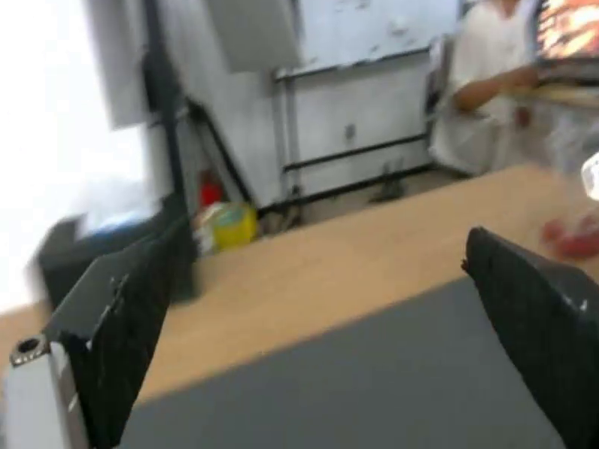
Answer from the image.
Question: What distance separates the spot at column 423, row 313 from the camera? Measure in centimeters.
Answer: 46.9 cm

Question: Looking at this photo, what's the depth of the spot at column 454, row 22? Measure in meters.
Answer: 3.045 m

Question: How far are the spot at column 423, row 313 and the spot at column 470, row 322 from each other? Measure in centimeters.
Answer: 5.6 cm

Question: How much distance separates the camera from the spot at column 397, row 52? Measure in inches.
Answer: 114.6 in

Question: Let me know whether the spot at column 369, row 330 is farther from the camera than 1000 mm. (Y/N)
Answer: N

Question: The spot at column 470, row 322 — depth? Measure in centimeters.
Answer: 44.8 cm

